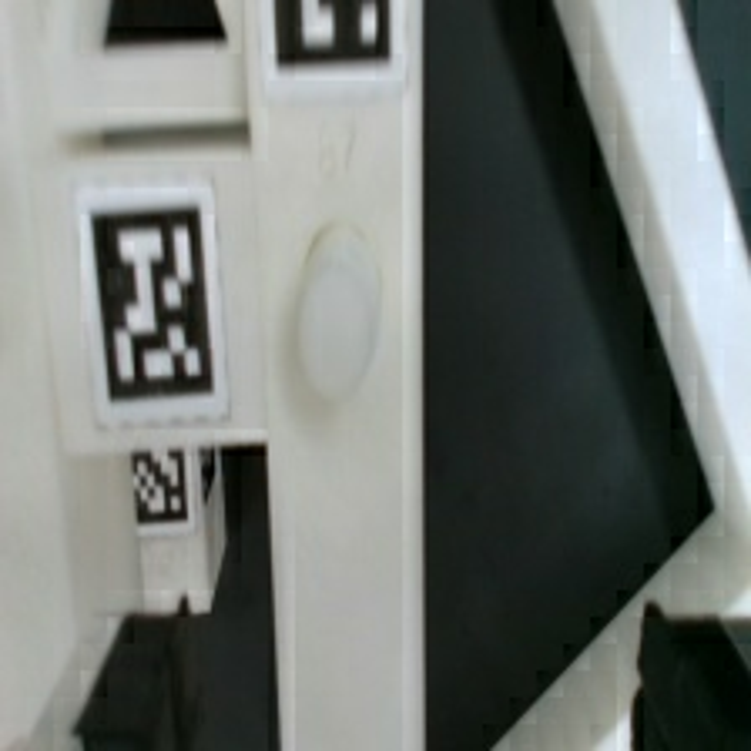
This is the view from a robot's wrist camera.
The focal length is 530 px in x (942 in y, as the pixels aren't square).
If the shallow round boss should be pushed away from the square tag located at (149, 296), do the fingers go on its left or right side in the camera image?
a) left
b) right
=> a)
If the camera photo were rotated 180 degrees, which side of the shallow round boss would the square tag located at (149, 296) appear on: right or left?
a) right
b) left
=> a)
